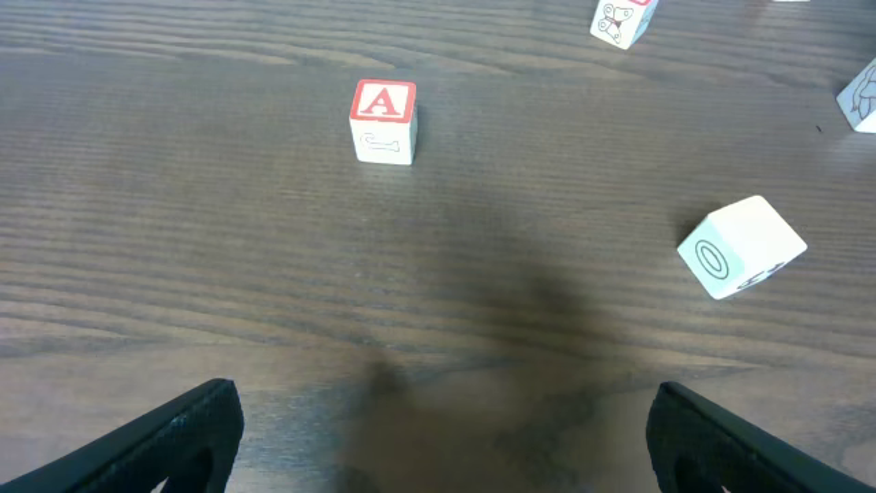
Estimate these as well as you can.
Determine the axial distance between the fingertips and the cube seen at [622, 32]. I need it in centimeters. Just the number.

24.8

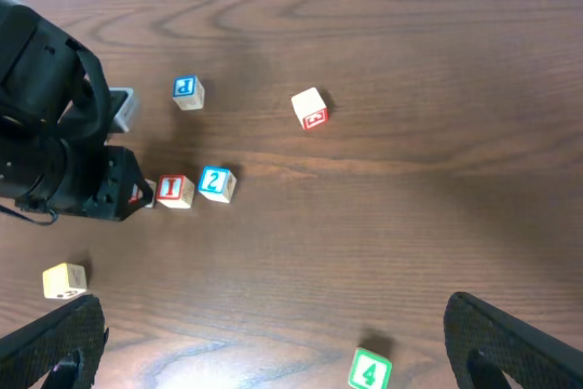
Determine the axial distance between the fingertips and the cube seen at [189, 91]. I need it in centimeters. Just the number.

36.9

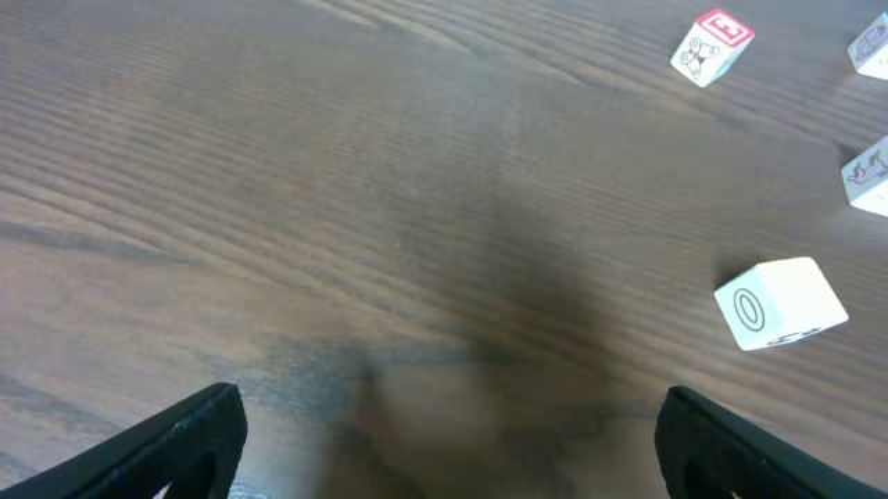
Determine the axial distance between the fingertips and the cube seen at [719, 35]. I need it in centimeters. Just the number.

23.3

